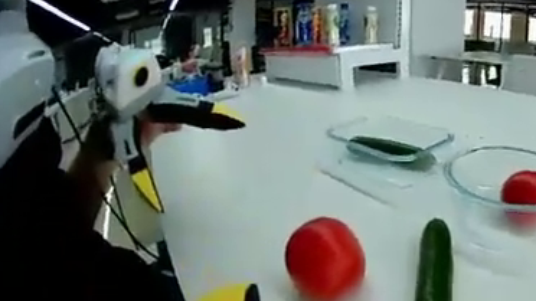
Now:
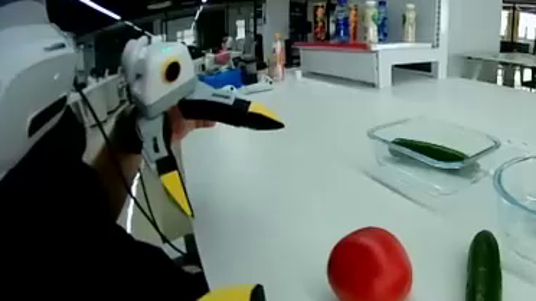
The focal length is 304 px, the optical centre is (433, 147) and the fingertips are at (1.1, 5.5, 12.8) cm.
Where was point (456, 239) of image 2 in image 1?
[409, 228]
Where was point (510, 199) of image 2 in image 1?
[461, 188]
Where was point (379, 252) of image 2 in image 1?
[331, 240]
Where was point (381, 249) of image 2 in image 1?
[332, 237]
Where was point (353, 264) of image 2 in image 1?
[307, 252]
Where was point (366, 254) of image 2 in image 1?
[319, 242]
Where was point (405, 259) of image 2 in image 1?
[357, 247]
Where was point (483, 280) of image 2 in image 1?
[432, 263]
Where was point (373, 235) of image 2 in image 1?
[326, 225]
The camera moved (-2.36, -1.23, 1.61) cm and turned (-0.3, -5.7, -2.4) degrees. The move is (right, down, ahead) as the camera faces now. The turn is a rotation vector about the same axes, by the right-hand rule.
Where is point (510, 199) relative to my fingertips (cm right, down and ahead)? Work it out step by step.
Same point in image 1: (461, 188)
Lens distortion: too large to triangulate
Depth by eye ~ 31.0 cm
Right of the camera ~ 8.1 cm
Down from the camera ~ 5.5 cm
Offset = (right, down, depth) - fingertips = (8.1, 5.5, 31.0) - (1.1, 5.5, 12.8) = (7.0, 0.0, 18.2) cm
Between the fingers? no
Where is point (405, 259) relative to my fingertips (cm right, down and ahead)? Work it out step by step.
Same point in image 1: (357, 247)
Lens distortion: too large to triangulate
Depth by eye ~ 24.4 cm
Right of the camera ~ -2.4 cm
Down from the camera ~ 9.5 cm
Offset = (right, down, depth) - fingertips = (-2.4, 9.5, 24.4) - (1.1, 5.5, 12.8) = (-3.5, 4.0, 11.6) cm
Between the fingers? no
